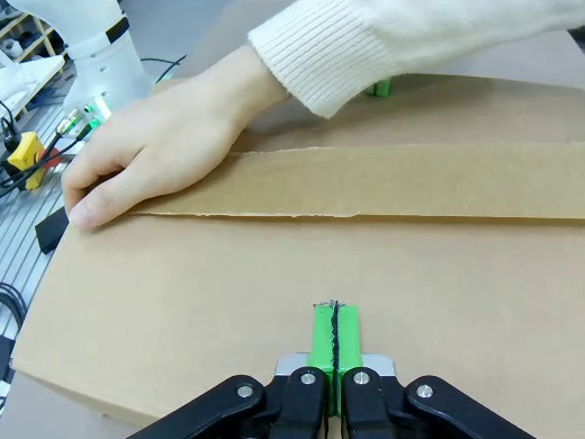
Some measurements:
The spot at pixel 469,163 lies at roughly 0.198 metres from the camera.
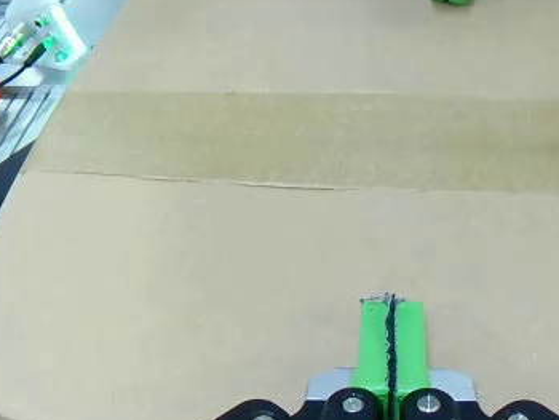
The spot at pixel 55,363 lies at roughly 0.175 metres from the camera.
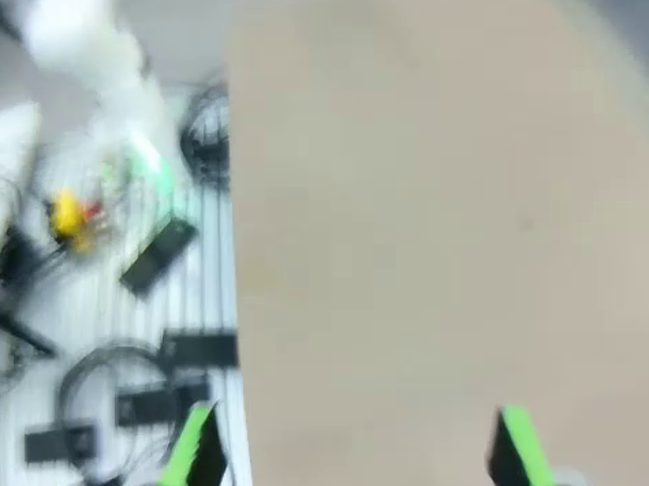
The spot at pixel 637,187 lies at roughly 0.569 metres from the camera.
